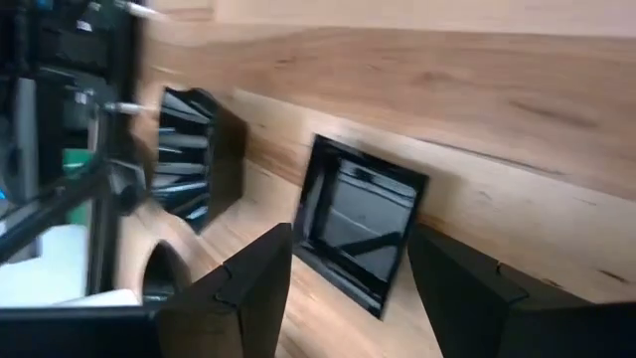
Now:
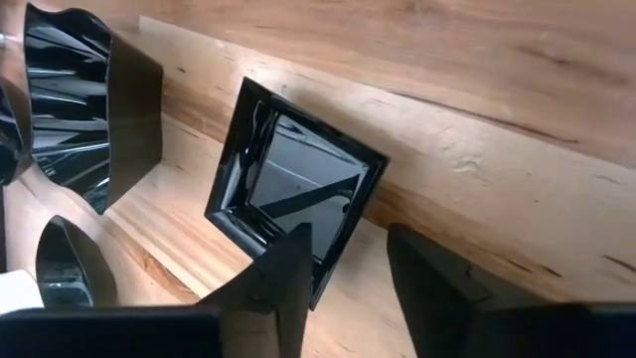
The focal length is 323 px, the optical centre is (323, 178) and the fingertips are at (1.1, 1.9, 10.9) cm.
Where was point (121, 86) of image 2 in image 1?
[221, 140]
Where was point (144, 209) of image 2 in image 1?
[226, 235]
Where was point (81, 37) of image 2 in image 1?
[196, 106]
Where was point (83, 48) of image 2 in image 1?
[196, 113]
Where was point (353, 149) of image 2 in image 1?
[401, 176]
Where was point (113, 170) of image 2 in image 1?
[211, 201]
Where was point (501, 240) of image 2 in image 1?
[511, 257]
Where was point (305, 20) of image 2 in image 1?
[354, 88]
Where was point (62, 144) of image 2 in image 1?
[174, 183]
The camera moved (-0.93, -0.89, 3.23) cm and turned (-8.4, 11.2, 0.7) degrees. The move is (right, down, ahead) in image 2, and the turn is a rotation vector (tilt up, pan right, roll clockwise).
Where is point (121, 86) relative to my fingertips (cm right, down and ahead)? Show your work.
In image 1: (221, 140)
Lens distortion: small, but the parallax is too slight for a reliable depth
Depth by eye ≈ 13.9 cm
Right of the camera = (x - centre x) × depth / focal length = (121 - 323) × 13.9 / 323 = -8.7 cm
Down from the camera = (y - centre y) × depth / focal length = (86 - 178) × 13.9 / 323 = -4.0 cm
From the fingertips = (right, down, depth) - fingertips = (-8.7, -4.0, 13.9) - (1.1, 1.9, 10.9) = (-9.8, -5.9, 3.0) cm
Between the fingers? no
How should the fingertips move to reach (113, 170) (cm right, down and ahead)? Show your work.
In image 1: (211, 201)
Lens distortion: small, but the parallax is too slight for a reliable depth
Depth by eye ≈ 14.3 cm
Right of the camera = (x - centre x) × depth / focal length = (113 - 323) × 14.3 / 323 = -9.3 cm
Down from the camera = (y - centre y) × depth / focal length = (170 - 178) × 14.3 / 323 = -0.4 cm
From the fingertips = (right, down, depth) - fingertips = (-9.3, -0.4, 14.3) - (1.1, 1.9, 10.9) = (-10.4, -2.3, 3.4) cm
Between the fingers? no
